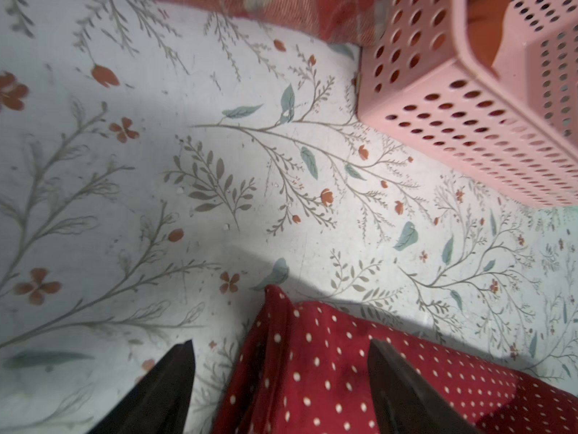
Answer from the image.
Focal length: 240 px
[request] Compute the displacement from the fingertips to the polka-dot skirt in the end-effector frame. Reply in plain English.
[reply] Roughly 0.9 cm right, 2.8 cm down and 0.4 cm forward.
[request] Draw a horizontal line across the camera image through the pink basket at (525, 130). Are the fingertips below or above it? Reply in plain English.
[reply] The fingertips appear below the pink basket at (525, 130) in the camera image.
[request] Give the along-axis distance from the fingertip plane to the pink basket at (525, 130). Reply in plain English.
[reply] 11.6 cm in the pointing direction.
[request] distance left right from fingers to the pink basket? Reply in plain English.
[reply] 17.4 cm right.
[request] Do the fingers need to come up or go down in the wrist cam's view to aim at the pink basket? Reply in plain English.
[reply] The gripper should go up.
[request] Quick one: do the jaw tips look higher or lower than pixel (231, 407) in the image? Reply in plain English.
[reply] The jaw tips are higher in the image.
